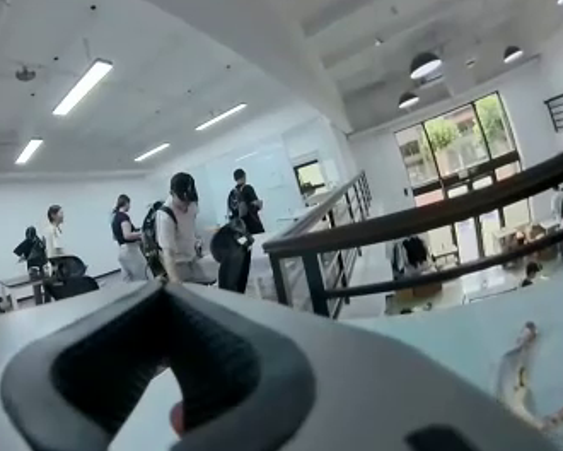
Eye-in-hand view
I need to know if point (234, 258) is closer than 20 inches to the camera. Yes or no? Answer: No
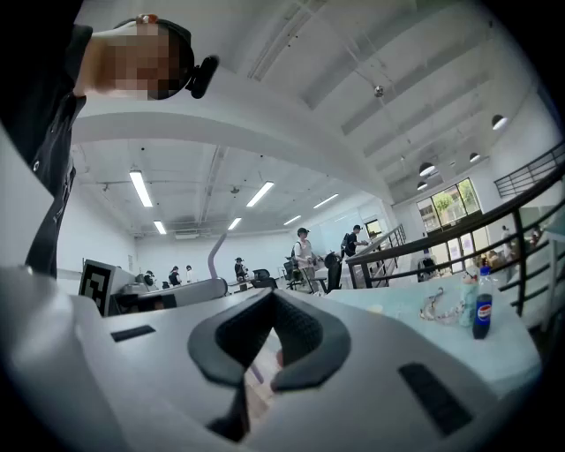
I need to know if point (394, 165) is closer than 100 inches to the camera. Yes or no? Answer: No
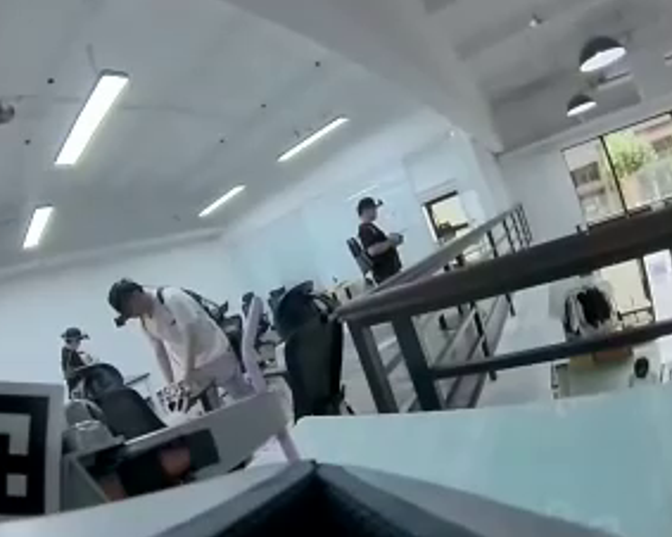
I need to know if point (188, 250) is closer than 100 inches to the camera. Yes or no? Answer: No
